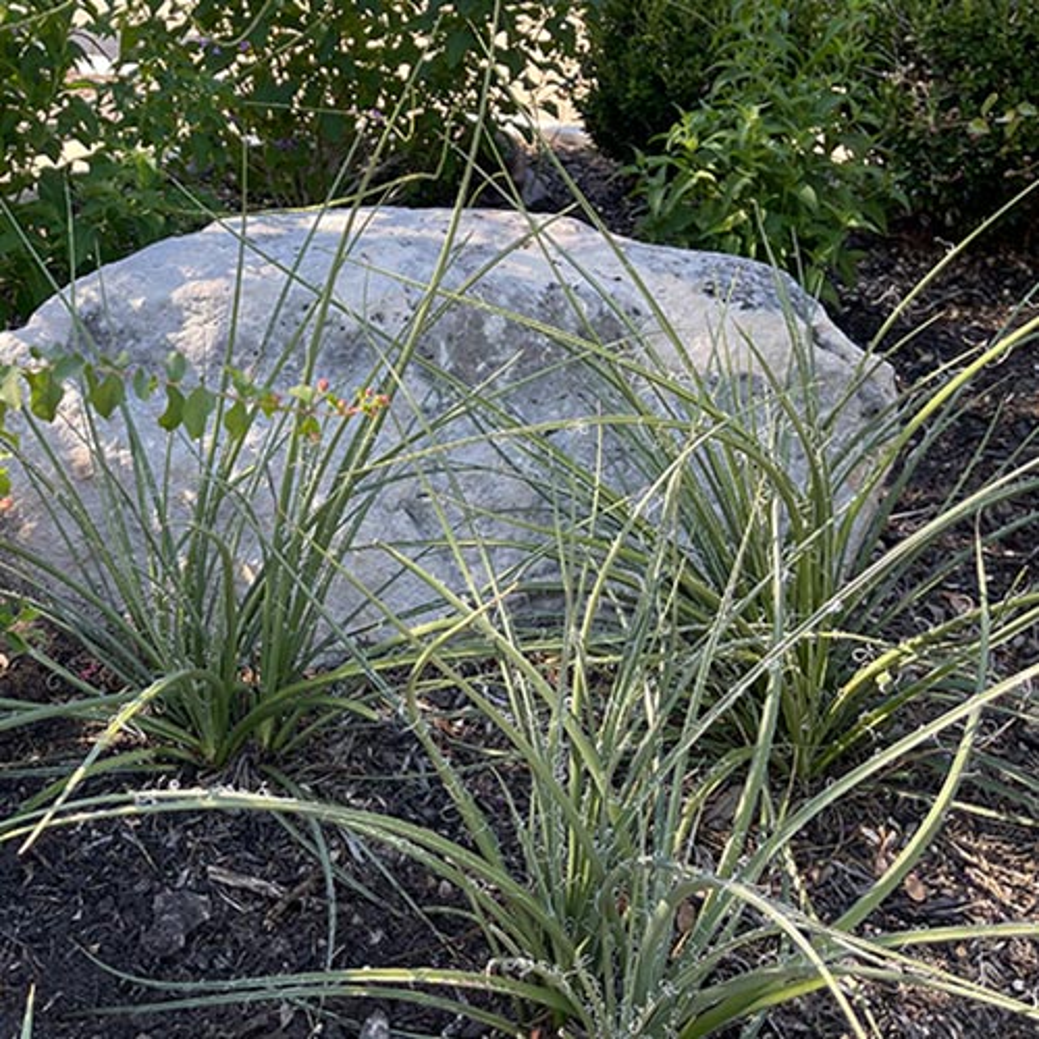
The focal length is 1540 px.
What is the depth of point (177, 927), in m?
2.223
